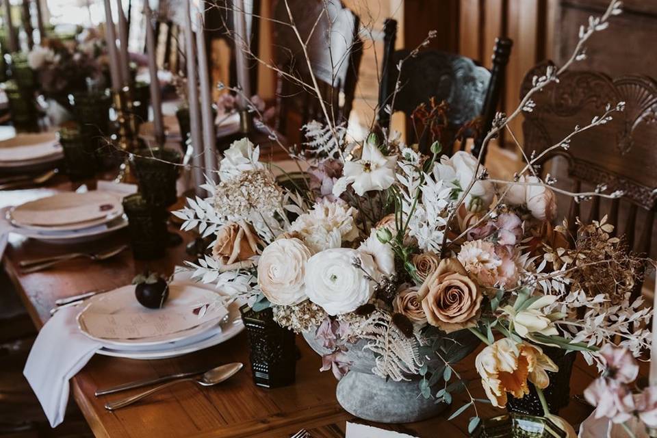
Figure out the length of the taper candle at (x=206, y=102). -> approx. 29 cm
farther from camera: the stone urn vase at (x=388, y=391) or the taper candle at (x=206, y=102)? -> the taper candle
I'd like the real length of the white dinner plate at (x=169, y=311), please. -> approx. 25 cm
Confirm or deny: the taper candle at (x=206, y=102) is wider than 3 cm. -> no
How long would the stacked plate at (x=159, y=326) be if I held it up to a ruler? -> approx. 26 cm
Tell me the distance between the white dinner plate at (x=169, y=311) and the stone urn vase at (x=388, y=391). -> approx. 49 cm
